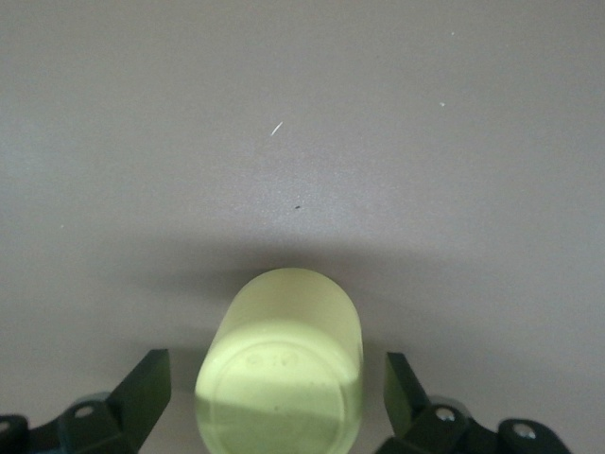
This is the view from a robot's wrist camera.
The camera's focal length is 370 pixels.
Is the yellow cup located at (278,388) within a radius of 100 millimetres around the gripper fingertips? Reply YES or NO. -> YES
